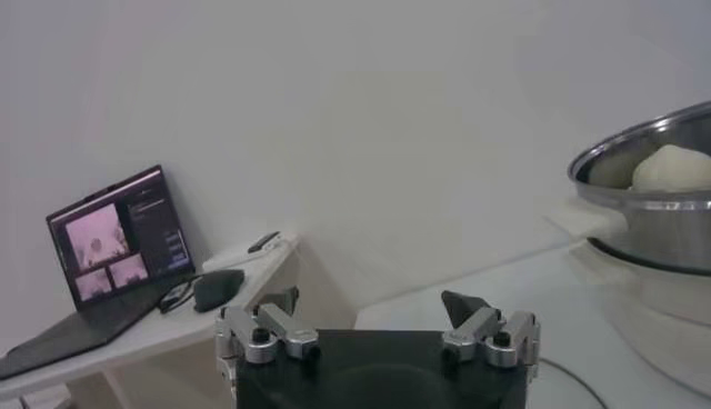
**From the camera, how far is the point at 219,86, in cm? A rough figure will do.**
Around 74 cm.

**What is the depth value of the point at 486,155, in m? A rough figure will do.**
It's 0.69 m away.

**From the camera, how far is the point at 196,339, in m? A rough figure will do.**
I'd estimate 0.48 m.

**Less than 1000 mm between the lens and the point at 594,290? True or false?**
True

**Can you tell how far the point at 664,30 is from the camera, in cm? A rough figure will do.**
Somewhere near 59 cm.

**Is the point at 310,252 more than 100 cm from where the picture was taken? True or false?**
False

